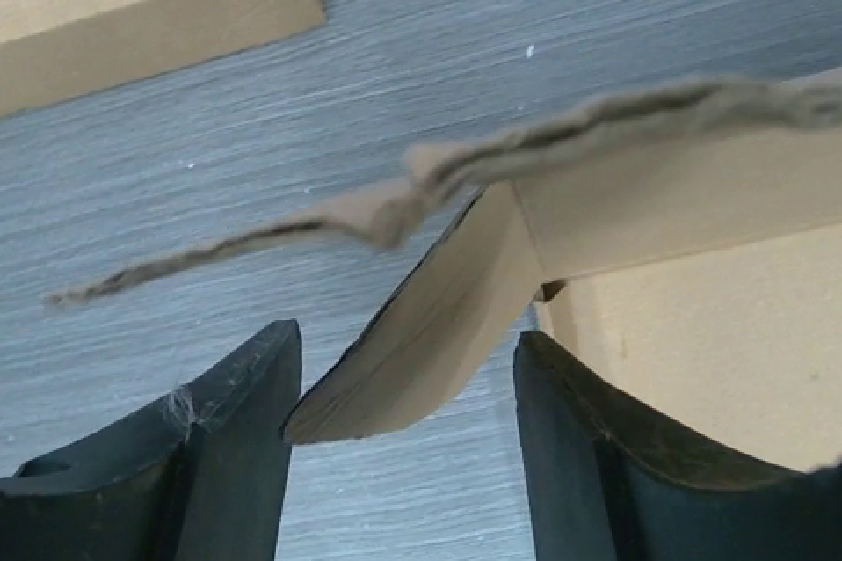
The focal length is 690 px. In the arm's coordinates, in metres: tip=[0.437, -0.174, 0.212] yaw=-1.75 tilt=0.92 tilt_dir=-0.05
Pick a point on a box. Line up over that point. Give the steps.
Box: pixel (767, 284)
Spot straight below the gripper: (467, 297)
Error right in the picture ~ 0.136 m
Error up in the picture ~ 0.008 m
Picture right, in the arm's axes = (cos(yaw), sin(yaw)) = (cos(-1.75), sin(-1.75)) = (-0.178, -0.984)
Picture up, in the arm's axes = (-sin(yaw), cos(yaw)) = (0.984, -0.178)
Move = error right * picture right + error up * picture up = 0.136 * (-0.178, -0.984) + 0.008 * (0.984, -0.178) = (-0.016, -0.135) m
Target = tip + move = (0.437, -0.174) + (-0.016, -0.135) = (0.421, -0.309) m
Length of the move = sqrt((-0.016)**2 + (-0.135)**2) = 0.136 m
Lined up already (within 0.02 m)? 0.136 >= 0.02, so no
